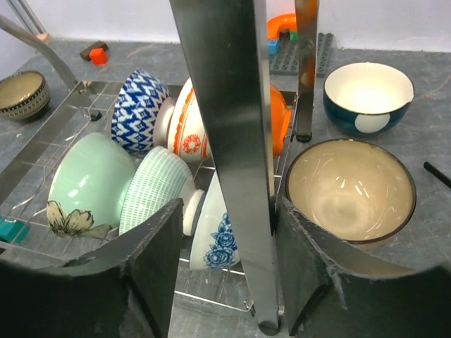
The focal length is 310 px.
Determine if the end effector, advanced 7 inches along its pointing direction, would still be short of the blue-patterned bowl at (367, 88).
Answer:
yes
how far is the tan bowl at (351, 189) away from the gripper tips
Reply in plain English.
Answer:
approx 10.0 inches
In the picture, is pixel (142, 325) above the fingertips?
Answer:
No
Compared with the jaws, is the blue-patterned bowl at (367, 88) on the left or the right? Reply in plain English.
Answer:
Right!
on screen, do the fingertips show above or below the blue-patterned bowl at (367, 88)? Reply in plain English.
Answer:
In the picture, the fingertips are below the blue-patterned bowl at (367, 88).
